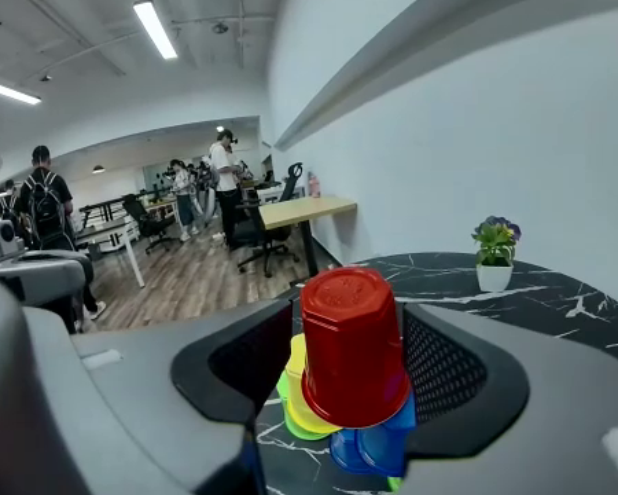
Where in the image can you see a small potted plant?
(497, 252)
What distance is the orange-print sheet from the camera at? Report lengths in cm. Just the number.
Not found.
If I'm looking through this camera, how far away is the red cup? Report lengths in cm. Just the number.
9.3
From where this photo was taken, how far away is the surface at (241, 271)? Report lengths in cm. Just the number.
235.2
